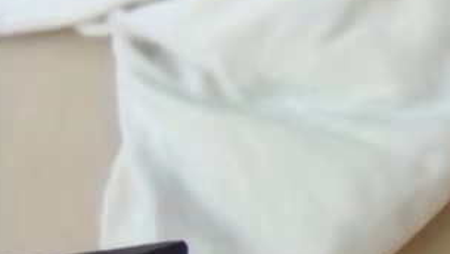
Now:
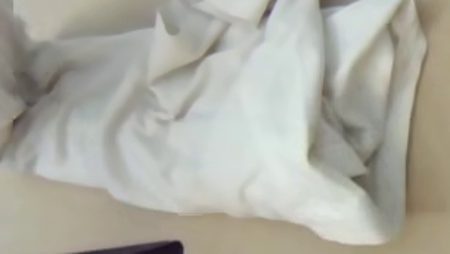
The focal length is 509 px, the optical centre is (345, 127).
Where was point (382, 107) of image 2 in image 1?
out of view
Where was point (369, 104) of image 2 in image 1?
out of view
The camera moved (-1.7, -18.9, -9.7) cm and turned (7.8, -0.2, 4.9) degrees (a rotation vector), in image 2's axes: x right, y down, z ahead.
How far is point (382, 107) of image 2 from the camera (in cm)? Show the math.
Match in image 1: out of view, so can't triangulate
Estimated depth: about 33.4 cm
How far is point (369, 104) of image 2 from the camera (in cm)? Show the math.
Match in image 1: out of view, so can't triangulate
Estimated depth: about 33.0 cm
